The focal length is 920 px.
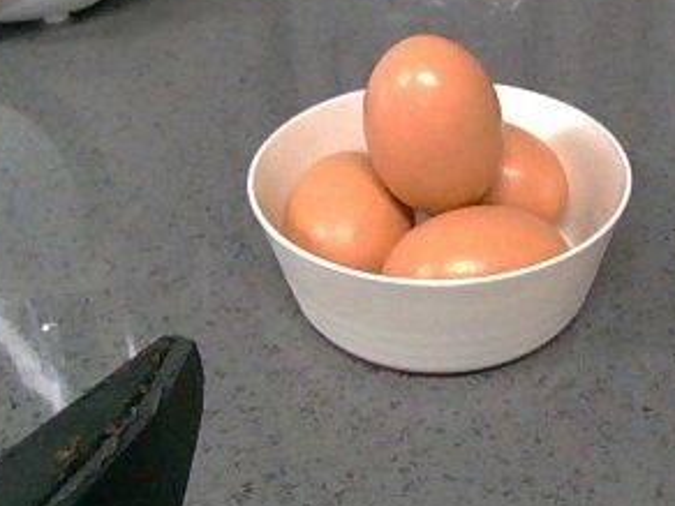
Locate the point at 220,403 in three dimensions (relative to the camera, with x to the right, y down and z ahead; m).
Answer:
(-0.032, 0.043, 0.278)

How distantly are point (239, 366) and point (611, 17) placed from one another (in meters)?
0.326

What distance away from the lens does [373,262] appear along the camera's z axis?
27.8 cm

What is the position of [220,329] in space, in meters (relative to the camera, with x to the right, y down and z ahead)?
(-0.036, 0.024, 0.305)

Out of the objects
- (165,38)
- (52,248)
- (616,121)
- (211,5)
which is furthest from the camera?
(211,5)

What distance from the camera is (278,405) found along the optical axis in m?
0.275

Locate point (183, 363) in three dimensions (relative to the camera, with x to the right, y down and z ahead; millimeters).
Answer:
(-15, 11, 100)

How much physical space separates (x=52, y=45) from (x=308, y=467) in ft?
1.087

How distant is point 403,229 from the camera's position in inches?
11.30

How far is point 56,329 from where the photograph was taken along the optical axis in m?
0.311

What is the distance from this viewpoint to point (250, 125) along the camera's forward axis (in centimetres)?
41.6

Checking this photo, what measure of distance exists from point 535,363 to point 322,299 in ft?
0.223

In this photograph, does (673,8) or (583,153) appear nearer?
(583,153)

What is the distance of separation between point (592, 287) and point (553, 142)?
5.3 centimetres

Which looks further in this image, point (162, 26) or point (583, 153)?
point (162, 26)

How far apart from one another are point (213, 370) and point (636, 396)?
12.6 centimetres

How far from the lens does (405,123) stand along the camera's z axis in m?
0.263

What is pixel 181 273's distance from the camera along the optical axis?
0.329m

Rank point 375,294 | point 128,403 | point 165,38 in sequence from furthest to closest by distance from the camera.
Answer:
point 165,38 → point 375,294 → point 128,403

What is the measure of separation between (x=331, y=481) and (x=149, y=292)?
0.346 feet

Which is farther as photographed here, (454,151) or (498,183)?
(498,183)

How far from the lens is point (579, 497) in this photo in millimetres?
237

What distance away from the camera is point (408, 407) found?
0.269m
